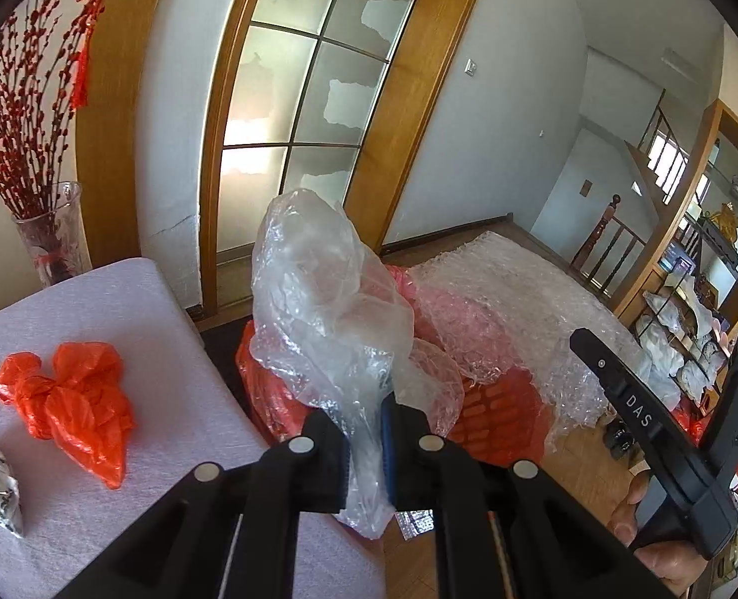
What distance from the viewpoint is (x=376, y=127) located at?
140.7 centimetres

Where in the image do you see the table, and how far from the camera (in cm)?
(166, 333), 21.6 cm

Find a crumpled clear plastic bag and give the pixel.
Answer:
(327, 304)

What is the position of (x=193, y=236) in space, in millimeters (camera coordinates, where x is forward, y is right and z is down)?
(833, -546, -200)

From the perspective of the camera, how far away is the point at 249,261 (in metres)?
1.423

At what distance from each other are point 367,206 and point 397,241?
0.333 metres

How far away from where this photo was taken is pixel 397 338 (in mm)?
114

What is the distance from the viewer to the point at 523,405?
285 mm

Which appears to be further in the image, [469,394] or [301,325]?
[469,394]

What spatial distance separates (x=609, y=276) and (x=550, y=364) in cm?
394.1

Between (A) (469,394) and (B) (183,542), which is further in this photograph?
(A) (469,394)

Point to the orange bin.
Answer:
(497, 418)

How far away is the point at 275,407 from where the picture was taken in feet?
0.629

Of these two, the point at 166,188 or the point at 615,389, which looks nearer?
the point at 615,389

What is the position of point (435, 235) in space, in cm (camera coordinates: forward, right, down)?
(218.9, 48.5, -47.3)

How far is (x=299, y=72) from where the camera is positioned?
0.974 m

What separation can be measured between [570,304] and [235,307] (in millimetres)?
1203

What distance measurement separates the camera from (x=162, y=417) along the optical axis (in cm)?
16.4

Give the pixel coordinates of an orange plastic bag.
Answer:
(71, 399)

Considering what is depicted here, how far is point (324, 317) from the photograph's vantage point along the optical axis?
4.18 inches

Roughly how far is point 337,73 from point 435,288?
1.338 metres
